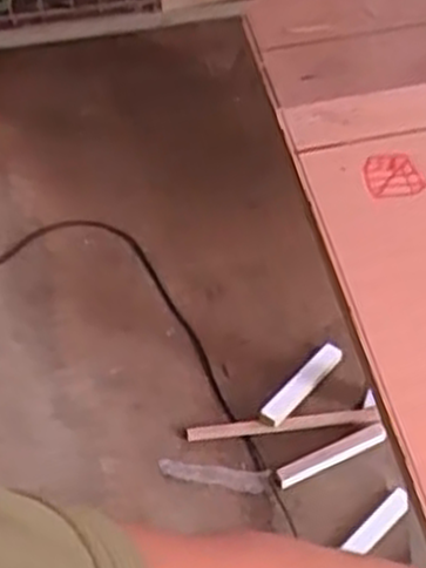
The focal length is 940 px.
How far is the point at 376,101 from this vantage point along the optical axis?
738mm

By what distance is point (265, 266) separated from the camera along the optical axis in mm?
1656

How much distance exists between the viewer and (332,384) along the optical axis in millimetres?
1562

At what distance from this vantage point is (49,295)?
1.570 m

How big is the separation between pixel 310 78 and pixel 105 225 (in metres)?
0.982

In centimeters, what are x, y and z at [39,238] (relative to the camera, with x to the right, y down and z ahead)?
(-30.0, -7.7, 164.0)

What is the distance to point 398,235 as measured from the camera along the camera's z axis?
0.674m

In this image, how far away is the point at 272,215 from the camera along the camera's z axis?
1715 millimetres

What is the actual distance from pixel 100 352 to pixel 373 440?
0.469 meters

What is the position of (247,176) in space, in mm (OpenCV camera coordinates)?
(64, -200, 1770)

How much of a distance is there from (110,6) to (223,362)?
2.239 ft

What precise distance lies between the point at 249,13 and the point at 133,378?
84.3 centimetres

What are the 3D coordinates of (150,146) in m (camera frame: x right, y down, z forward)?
(-0.118, -0.263, 1.820)

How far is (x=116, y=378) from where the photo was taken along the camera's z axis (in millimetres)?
1538

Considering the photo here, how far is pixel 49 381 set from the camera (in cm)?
151.8

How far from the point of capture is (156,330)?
159.0cm

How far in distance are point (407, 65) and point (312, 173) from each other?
0.155 meters
